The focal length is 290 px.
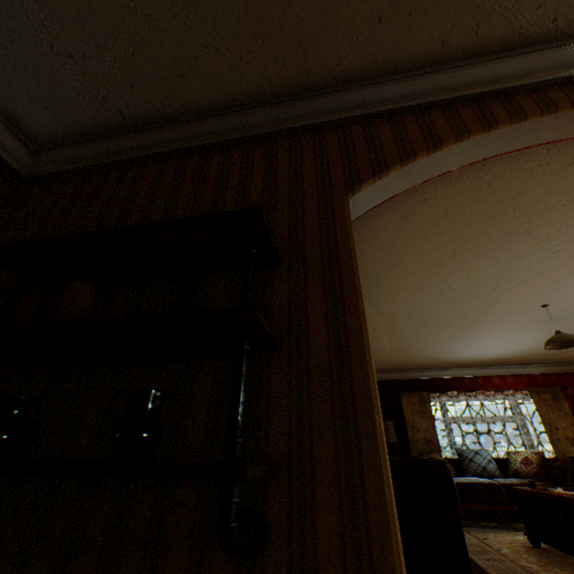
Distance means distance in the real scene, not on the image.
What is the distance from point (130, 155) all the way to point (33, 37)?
0.75 meters

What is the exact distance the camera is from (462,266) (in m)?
3.73

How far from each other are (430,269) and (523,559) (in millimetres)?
3576

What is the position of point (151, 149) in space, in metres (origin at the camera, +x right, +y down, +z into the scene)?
(-1.01, -1.02, 2.13)

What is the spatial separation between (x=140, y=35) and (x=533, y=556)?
20.9 feet

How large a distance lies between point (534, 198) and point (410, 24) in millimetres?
2107

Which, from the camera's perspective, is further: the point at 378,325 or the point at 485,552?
the point at 378,325

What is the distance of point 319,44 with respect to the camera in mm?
1729

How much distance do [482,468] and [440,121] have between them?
729 cm

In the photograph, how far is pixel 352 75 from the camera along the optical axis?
1870 mm

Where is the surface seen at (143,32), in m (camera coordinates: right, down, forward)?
(-0.84, -1.49, 1.68)

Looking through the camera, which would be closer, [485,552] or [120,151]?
[120,151]

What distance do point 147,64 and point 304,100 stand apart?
1021mm

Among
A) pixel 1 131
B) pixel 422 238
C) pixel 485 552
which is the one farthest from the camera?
pixel 485 552

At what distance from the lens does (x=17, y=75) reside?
1873 millimetres

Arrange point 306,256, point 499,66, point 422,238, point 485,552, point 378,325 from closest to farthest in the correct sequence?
point 306,256, point 499,66, point 422,238, point 485,552, point 378,325

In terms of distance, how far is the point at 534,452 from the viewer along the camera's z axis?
6078mm

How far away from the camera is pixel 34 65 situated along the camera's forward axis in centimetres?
182

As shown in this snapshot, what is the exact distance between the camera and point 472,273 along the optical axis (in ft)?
12.7

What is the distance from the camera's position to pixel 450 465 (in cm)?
635

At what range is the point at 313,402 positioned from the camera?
3.53 ft

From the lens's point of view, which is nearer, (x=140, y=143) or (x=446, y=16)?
(x=446, y=16)

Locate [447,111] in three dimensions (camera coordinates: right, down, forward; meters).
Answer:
(1.00, -1.09, 1.78)
